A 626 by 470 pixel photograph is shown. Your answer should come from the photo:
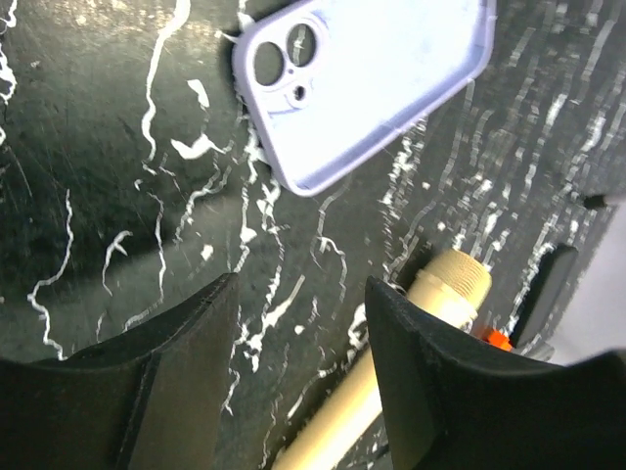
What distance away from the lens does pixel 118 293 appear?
0.16m

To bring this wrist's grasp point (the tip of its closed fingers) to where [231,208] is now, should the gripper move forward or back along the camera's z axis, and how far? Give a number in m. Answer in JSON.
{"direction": "forward", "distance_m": 0.022}

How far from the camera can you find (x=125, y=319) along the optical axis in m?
0.16

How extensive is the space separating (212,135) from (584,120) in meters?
0.39

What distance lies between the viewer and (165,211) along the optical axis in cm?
15.4

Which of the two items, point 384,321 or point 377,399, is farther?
point 377,399

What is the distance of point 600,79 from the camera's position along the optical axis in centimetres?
35.7

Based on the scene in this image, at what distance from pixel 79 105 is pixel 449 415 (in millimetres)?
134

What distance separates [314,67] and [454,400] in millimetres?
146

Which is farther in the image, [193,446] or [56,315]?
[56,315]

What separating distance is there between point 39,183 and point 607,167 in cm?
59.8

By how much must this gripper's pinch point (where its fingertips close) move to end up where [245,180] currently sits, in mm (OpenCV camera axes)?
(-25, -44, 21)

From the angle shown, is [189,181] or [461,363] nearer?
[461,363]

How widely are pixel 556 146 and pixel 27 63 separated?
1.326ft

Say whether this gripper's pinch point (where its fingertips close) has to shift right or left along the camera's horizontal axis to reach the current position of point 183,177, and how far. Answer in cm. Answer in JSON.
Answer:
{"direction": "left", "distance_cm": 4.7}

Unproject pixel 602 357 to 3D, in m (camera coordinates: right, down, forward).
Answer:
(0.028, 0.011, 0.036)

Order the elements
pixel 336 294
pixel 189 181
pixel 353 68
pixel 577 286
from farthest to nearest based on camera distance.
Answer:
pixel 577 286, pixel 336 294, pixel 353 68, pixel 189 181

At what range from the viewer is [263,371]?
23.4cm

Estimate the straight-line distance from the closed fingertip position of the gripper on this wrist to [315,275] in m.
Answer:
0.08

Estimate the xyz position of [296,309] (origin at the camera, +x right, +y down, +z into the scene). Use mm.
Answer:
(-5, 43, 228)

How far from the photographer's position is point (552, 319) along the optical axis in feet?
2.14

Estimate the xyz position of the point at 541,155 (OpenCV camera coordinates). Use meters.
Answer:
(0.215, -0.076, 0.346)

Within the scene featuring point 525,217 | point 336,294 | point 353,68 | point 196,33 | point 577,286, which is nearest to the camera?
point 196,33

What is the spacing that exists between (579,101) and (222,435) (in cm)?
40.9

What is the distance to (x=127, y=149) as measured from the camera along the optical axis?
0.14 metres

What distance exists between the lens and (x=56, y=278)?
0.455ft

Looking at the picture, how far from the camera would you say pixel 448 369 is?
0.07 metres
